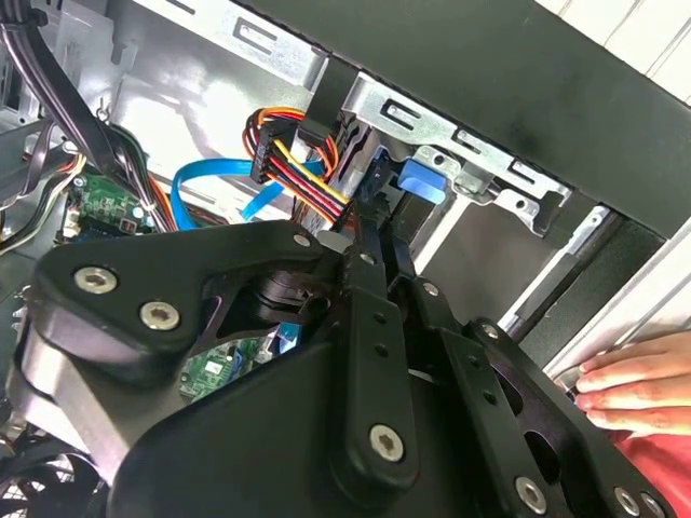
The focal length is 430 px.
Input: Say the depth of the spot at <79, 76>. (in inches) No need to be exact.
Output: About 9in.
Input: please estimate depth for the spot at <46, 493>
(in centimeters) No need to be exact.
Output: About 32cm.
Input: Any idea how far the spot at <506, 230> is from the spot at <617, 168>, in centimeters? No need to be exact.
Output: About 9cm.
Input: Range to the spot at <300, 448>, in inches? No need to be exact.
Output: About 3in.
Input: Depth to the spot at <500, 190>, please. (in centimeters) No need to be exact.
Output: About 15cm.
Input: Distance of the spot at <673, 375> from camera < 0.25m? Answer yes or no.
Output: No.
